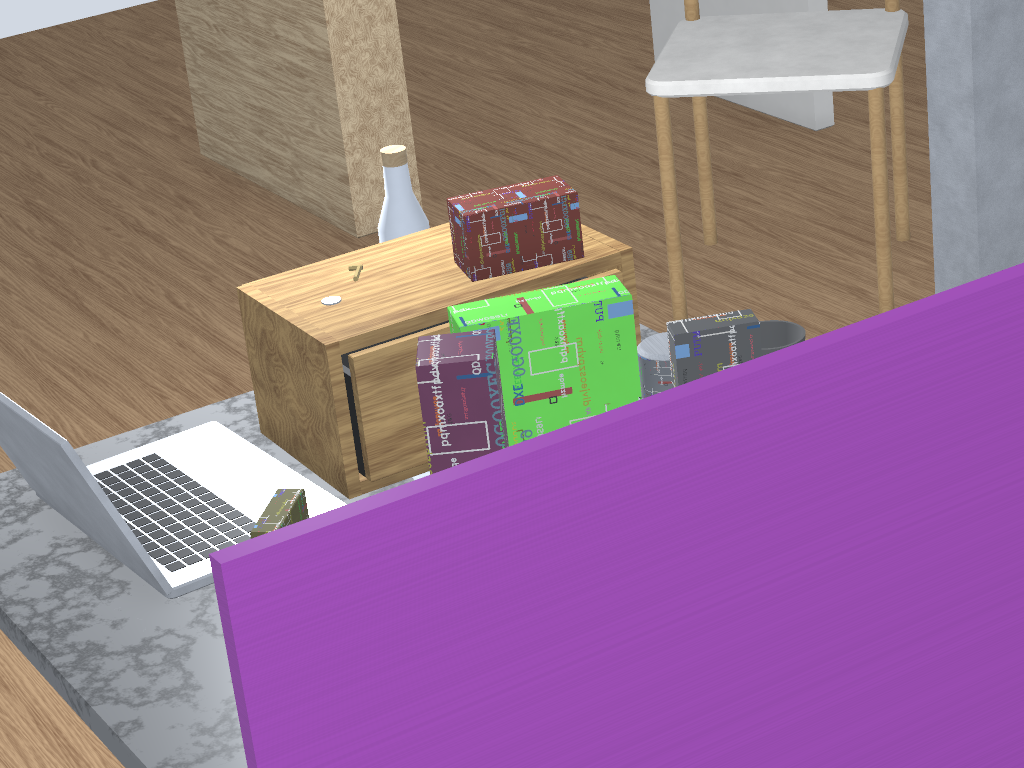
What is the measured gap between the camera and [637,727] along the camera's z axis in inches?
75.14

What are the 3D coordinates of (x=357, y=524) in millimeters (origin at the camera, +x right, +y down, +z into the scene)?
(-110, 100, 1712)

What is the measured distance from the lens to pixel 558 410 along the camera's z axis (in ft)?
7.63

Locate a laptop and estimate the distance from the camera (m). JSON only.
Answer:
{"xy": [157, 494], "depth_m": 2.500}

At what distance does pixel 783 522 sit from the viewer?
6.312 ft

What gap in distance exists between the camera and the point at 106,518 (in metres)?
2.28

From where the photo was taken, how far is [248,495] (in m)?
2.48

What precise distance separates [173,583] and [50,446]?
184 millimetres

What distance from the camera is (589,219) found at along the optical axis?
498.9 cm

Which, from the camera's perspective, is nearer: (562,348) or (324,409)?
(562,348)

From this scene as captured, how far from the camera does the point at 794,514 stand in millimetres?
1927

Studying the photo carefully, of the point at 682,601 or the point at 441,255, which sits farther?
the point at 441,255

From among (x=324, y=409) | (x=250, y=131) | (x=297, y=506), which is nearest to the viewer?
(x=297, y=506)

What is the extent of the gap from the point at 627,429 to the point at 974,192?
2.33m

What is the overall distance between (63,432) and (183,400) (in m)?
0.22

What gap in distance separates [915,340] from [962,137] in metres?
2.13

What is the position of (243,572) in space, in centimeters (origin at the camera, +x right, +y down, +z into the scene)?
(-18.7, 13.1, 167.5)

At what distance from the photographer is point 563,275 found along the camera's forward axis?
99.22 inches
